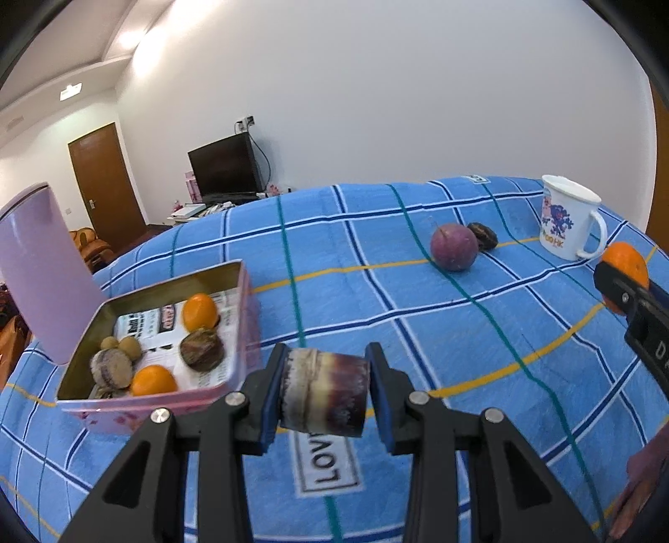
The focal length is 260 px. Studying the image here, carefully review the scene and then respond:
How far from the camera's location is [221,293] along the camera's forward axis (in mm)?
260

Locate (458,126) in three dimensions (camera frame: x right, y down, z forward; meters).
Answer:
(0.601, -0.734, 0.892)

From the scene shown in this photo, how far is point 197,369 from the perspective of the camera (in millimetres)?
179

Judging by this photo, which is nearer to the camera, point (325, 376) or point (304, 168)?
point (325, 376)

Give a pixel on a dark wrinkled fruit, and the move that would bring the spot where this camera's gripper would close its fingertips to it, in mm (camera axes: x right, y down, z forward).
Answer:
(482, 235), offset (186, -95, 132)

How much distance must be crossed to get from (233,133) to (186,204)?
35.35 inches

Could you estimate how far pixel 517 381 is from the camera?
0.136m

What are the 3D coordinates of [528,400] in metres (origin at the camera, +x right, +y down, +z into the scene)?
(0.136, 0.078, 0.121)

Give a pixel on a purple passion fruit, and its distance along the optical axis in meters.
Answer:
(453, 247), 0.228 meters

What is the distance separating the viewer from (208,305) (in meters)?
0.220

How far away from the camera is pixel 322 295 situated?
9.74 inches

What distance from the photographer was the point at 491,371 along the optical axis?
14.9 cm

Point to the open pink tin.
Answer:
(245, 301)

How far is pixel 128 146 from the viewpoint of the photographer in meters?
2.535

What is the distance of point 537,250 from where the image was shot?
0.262 meters

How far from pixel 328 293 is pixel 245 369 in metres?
0.122

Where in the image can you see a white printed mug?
[564,221]

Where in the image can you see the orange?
[627,262]

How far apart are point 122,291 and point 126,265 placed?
4.2 cm

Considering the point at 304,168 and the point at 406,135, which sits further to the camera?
the point at 304,168

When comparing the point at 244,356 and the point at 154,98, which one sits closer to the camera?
the point at 244,356

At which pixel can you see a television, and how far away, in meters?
(225, 166), 1.618 meters

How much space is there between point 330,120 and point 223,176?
0.939m
